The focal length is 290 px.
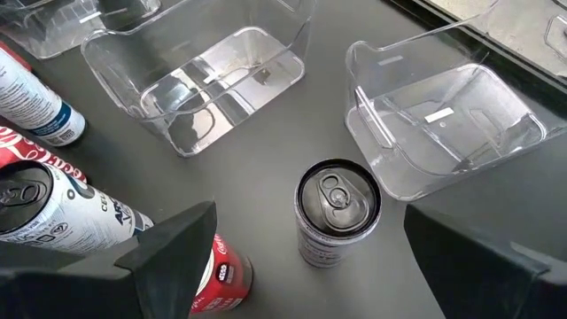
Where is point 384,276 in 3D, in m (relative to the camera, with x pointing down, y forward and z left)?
(0.125, 0.309, -0.107)

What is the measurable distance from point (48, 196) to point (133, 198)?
0.561 feet

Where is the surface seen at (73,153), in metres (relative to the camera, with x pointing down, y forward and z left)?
(-0.009, 0.395, 0.293)

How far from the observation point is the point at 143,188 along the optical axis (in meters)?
0.37

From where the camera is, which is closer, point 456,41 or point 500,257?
point 500,257

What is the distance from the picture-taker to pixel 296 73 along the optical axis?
43.7 centimetres

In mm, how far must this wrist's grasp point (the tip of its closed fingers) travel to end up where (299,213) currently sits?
74

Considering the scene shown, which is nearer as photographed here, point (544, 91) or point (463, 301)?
point (463, 301)

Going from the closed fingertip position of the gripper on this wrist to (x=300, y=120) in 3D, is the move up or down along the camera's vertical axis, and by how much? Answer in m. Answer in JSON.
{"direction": "up", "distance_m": 0.075}

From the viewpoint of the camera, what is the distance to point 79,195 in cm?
21.8

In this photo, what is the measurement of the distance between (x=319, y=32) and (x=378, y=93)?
0.512 ft

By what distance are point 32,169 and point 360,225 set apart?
0.23 meters

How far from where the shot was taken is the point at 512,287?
0.06 meters

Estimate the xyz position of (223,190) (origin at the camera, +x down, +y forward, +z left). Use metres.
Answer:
(0.038, 0.360, 0.077)

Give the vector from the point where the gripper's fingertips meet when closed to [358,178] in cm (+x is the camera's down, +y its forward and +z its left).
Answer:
(-0.7, 7.9, -3.8)

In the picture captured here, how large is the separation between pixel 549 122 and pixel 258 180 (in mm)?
392

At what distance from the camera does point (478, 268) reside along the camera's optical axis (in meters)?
0.07

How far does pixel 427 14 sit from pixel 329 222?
0.45 m

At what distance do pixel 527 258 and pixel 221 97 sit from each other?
406mm

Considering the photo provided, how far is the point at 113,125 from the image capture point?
412 millimetres

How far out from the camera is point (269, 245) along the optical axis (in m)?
0.33

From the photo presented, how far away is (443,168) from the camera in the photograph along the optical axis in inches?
14.05

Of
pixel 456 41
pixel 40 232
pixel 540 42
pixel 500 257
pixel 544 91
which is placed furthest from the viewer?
pixel 456 41

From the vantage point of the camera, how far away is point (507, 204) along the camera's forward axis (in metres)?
0.33

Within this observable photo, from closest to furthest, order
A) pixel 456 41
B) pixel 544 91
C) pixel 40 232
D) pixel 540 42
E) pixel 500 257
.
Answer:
pixel 500 257, pixel 40 232, pixel 540 42, pixel 544 91, pixel 456 41

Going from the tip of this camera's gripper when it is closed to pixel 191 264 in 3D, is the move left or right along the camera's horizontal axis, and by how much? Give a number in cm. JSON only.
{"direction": "left", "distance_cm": 3.8}
